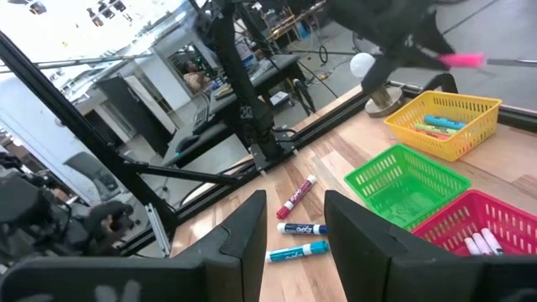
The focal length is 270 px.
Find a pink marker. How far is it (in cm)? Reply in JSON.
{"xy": [295, 198], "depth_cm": 56.0}
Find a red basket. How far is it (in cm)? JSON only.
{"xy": [476, 210], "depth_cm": 31.1}
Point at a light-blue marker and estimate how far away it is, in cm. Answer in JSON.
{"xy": [317, 247], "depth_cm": 42.4}
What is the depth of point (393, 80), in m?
0.72
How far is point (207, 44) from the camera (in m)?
0.59
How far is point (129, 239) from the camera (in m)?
0.85
